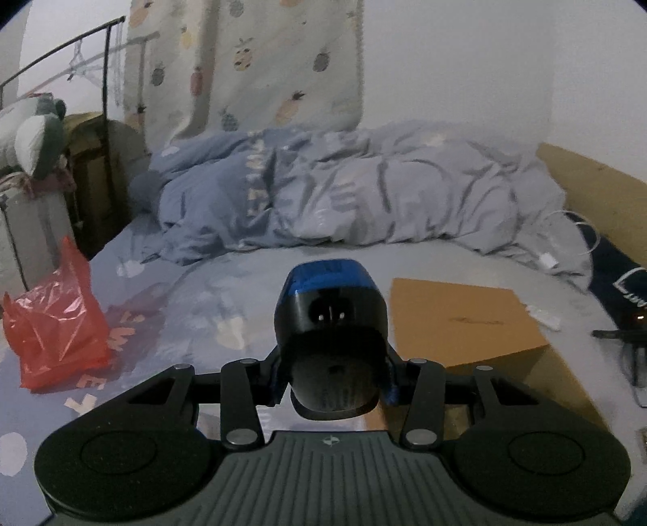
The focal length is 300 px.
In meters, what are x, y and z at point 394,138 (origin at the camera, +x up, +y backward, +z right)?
(0.527, -1.048, 0.232)

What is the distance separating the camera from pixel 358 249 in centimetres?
79.8

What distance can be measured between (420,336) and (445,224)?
0.525m

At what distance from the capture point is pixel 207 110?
106.5 cm

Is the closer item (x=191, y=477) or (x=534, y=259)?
(x=191, y=477)

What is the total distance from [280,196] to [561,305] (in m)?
0.828

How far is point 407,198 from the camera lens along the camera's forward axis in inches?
33.45

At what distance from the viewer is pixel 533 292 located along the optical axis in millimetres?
668

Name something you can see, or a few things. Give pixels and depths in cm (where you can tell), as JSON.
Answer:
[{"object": "red plastic bag", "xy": [57, 312]}, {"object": "crumpled blue-grey duvet", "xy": [344, 190], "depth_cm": 78.6}]

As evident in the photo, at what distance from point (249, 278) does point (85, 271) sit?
35.6 centimetres

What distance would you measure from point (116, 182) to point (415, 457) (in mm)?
1467

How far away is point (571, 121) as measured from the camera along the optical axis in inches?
37.57

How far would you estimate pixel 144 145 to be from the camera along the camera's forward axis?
3.557 ft

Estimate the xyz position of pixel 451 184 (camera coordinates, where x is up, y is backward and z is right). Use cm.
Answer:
(29.2, -86.7, 36.9)

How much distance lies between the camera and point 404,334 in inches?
17.91

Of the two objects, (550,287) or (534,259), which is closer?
(550,287)

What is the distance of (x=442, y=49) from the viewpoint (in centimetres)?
97.5

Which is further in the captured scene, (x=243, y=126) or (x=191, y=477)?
(x=243, y=126)
